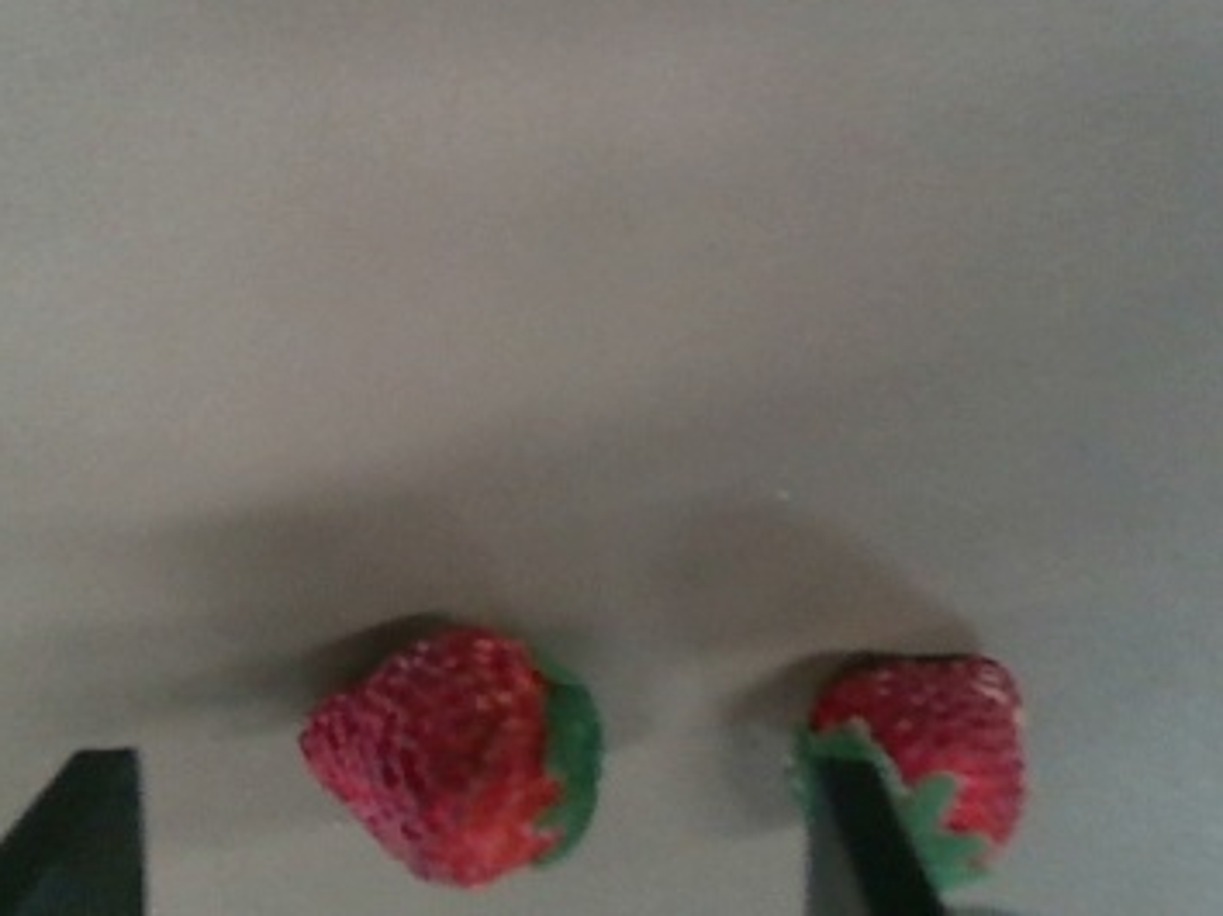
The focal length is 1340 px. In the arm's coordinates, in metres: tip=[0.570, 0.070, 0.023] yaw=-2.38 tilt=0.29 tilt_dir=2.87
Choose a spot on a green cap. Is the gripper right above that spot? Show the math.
Green cap: pixel (575, 762)
Going straight down, the gripper lands at: (487, 799)
Gap right in the image ≈ 0.012 m
Gap up in the image ≈ 0.000 m
Image right, in the arm's axes = (cos(yaw), sin(yaw)) = (cos(-2.38), sin(-2.38)) = (-0.724, -0.690)
Image up, in the arm's axes = (-sin(yaw), cos(yaw)) = (0.690, -0.724)
Move = gap right × image right + gap up × image up = 0.012 × (-0.724, -0.690) + 0.000 × (0.690, -0.724) = (-0.009, -0.008) m
Goal = tip + move = (0.570, 0.070) + (-0.009, -0.008) = (0.561, 0.062) m
Length of the move = √((-0.009)² + (-0.008)²) = 0.012 m
Lined up (within 0.02 m)? 0.012 < 0.02, so yes
